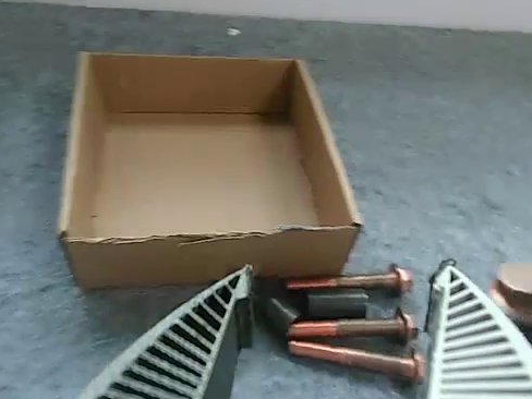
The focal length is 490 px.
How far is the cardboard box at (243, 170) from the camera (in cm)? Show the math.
Real size ≈ 15.3 cm
Edges: (64, 170), (345, 170)
Apparent size = 345 - 64 = 281 px
Distance from the camera = focal length * real size / apparent size = 490 * 15.3 / 281 = 26.7 cm
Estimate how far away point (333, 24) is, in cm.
49.0
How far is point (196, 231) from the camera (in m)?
0.306
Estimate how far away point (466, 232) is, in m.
0.336
